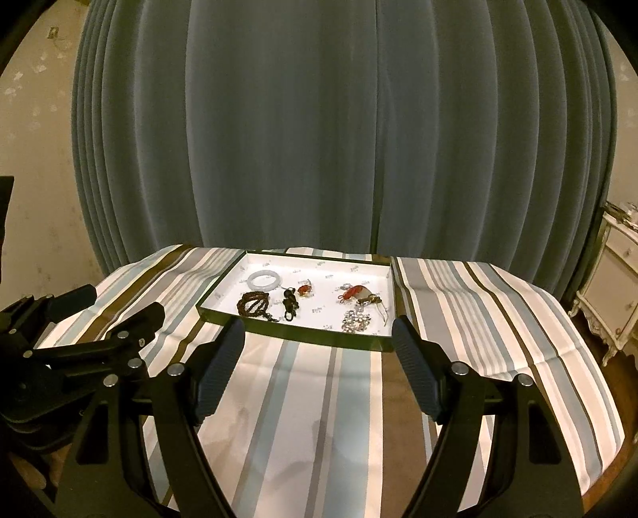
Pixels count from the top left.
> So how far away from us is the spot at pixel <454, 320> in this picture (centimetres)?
Approximately 37.8 centimetres.
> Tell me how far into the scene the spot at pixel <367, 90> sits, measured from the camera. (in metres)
Close to 0.606 metres.
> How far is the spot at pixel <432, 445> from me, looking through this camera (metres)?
0.188 metres or so.
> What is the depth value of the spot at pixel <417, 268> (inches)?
Depth: 22.5 inches.
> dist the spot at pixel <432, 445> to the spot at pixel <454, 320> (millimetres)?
Close to 240 millimetres.
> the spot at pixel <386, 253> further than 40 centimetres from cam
yep
